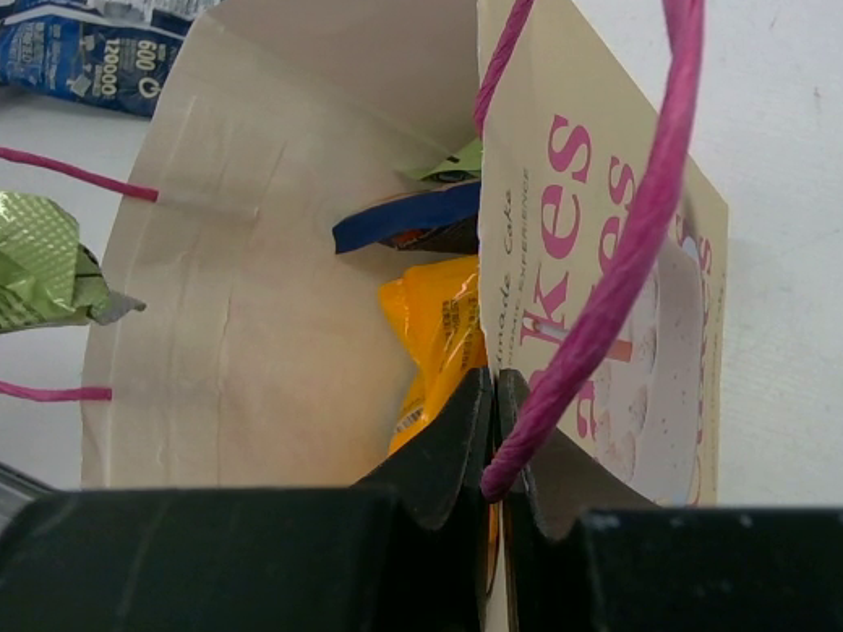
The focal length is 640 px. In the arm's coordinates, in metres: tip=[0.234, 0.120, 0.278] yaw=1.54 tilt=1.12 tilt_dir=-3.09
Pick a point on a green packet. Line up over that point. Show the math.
Green packet: pixel (36, 276)
Spot straight below the gripper: (569, 433)
Offset right in the image ≈ -0.081 m
Offset up in the image ≈ 0.016 m
Image right, in the arm's axes = (cos(yaw), sin(yaw)) = (cos(1.54), sin(1.54)) = (0.031, 1.000)
Image up, in the arm's axes = (-sin(yaw), cos(yaw)) = (-1.000, 0.031)
Move = offset right * image right + offset up * image up = -0.081 * (0.031, 1.000) + 0.016 * (-1.000, 0.031) = (-0.019, -0.081) m
Target = tip + move = (0.234, 0.120) + (-0.019, -0.081) = (0.215, 0.039) m
Length of the move = sqrt((-0.019)^2 + (-0.081)^2) = 0.083 m
Already lined up (within 0.02 m)? 0.083 >= 0.02, so no
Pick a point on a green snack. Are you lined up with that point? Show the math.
Green snack: pixel (461, 166)
Spot straight below the gripper: (569, 433)
Offset right in the image ≈ -0.035 m
Offset up in the image ≈ 0.109 m
Image right, in the arm's axes = (cos(yaw), sin(yaw)) = (cos(1.54), sin(1.54)) = (0.031, 1.000)
Image up, in the arm's axes = (-sin(yaw), cos(yaw)) = (-1.000, 0.031)
Move = offset right * image right + offset up * image up = -0.035 * (0.031, 1.000) + 0.109 * (-1.000, 0.031) = (-0.110, -0.032) m
Target = tip + move = (0.234, 0.120) + (-0.110, -0.032) = (0.124, 0.088) m
Length of the move = sqrt((-0.110)^2 + (-0.032)^2) = 0.115 m
Lined up (within 0.02 m)? 0.115 >= 0.02, so no
